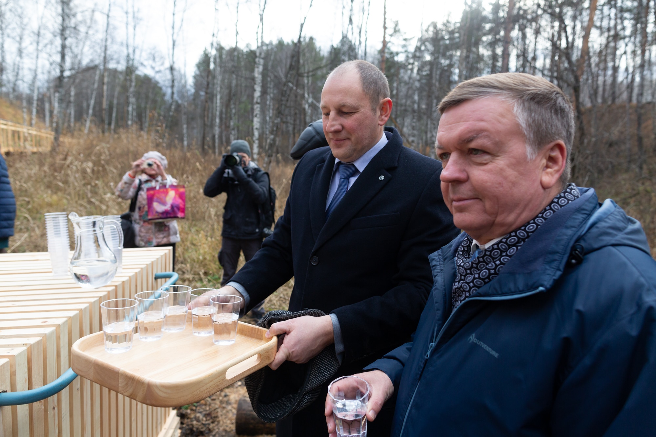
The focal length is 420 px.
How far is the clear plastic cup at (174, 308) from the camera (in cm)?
149.3
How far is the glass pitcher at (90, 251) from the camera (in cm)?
182.7
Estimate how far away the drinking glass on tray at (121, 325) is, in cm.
130.0
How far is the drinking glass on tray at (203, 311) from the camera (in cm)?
145.3
